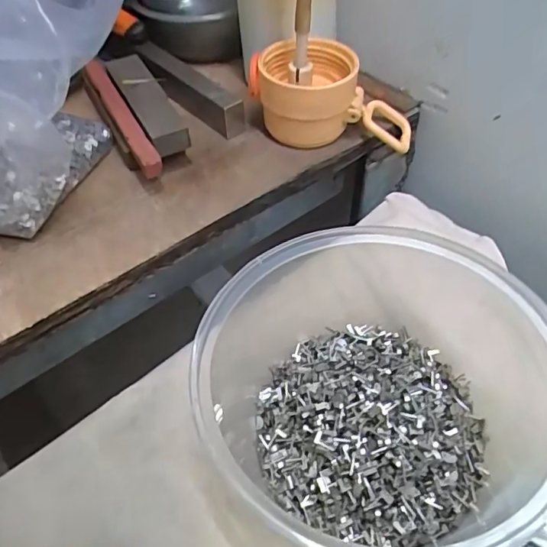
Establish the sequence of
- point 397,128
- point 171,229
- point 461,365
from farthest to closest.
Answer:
1. point 397,128
2. point 171,229
3. point 461,365

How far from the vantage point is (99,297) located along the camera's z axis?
0.943 ft

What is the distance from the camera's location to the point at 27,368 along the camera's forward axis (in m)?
0.31

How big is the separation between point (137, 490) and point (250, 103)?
24.4 cm

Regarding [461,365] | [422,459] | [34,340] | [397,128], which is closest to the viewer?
[422,459]

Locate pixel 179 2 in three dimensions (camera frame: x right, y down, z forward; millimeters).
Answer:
(-68, -195, 376)

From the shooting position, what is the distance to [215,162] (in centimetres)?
34.9

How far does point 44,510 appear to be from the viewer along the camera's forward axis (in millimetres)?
236

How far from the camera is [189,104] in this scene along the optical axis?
0.37 metres

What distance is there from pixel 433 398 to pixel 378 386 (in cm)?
2.5

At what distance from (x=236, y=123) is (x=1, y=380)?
22.2 centimetres

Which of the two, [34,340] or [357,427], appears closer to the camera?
[357,427]

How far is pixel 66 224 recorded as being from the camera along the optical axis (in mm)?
316

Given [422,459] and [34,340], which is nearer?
[422,459]

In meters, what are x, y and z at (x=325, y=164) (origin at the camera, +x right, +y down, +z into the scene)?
(0.034, -0.072, 0.345)

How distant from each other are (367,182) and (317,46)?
0.10m

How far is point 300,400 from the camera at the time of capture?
244mm

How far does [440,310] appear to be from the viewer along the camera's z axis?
0.25 m

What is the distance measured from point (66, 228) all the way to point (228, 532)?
0.641 feet

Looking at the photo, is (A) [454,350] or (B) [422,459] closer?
(B) [422,459]

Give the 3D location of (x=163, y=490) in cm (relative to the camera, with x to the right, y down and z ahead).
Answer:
(-5.0, 9.8, 23.7)

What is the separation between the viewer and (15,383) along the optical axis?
0.31 metres
